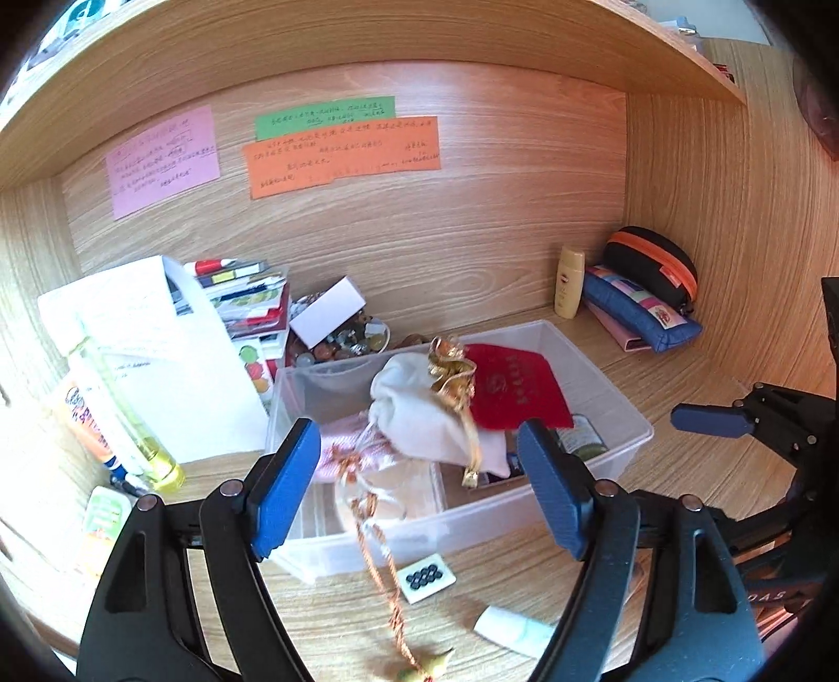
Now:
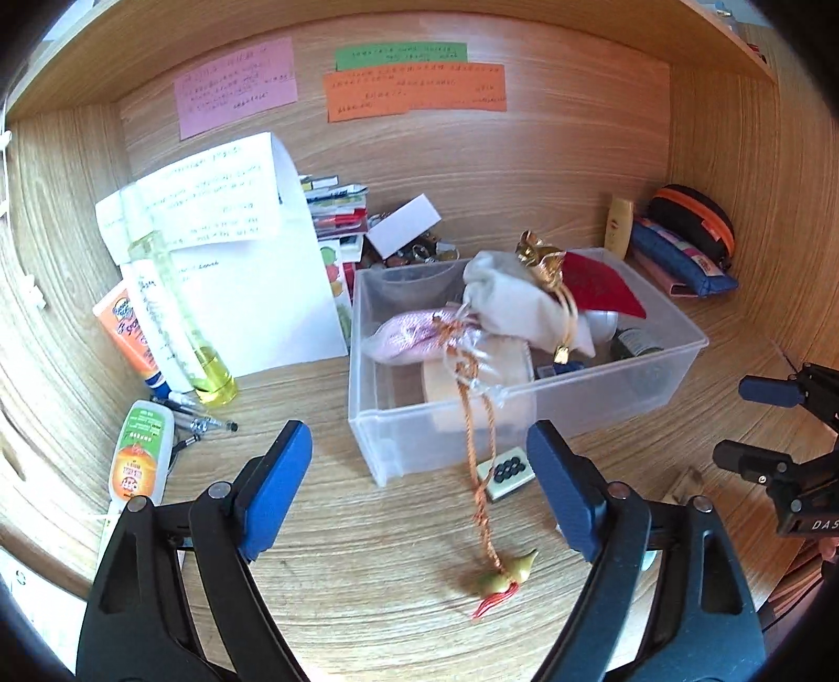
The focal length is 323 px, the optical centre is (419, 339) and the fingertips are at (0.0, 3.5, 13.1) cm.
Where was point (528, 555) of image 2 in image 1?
[444, 653]
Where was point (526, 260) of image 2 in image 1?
[435, 374]
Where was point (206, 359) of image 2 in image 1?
[151, 451]
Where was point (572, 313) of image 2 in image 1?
[476, 442]
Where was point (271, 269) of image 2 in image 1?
[196, 372]
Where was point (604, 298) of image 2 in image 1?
[525, 406]
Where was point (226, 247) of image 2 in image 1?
[148, 358]
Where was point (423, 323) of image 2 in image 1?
[327, 448]
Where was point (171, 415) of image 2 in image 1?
[127, 501]
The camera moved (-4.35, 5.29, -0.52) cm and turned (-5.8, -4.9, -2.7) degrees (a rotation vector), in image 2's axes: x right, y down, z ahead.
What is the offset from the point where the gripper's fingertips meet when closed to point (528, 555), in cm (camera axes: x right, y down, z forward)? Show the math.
Same point in image 1: (444, 653)
Lens distortion: too large to triangulate
Depth by eye ≈ 14.3 cm
Right of the camera ≈ 6.1 cm
Down from the camera ≈ 12.0 cm
From the fingertips = (right, down, depth) - fingertips = (6.1, 12.0, 14.3) - (0.0, 3.5, 13.1) = (6.1, 8.5, 1.2) cm
Between the fingers? no
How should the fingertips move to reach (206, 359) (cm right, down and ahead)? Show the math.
Same point in image 1: (151, 451)
Lens distortion: too large to triangulate
Depth by eye ≈ 23.9 cm
Right of the camera ≈ -18.7 cm
Down from the camera ≈ 1.7 cm
From the fingertips = (right, down, depth) - fingertips = (-18.7, 1.7, 23.9) - (0.0, 3.5, 13.1) = (-18.7, -1.8, 10.8) cm
Between the fingers? no
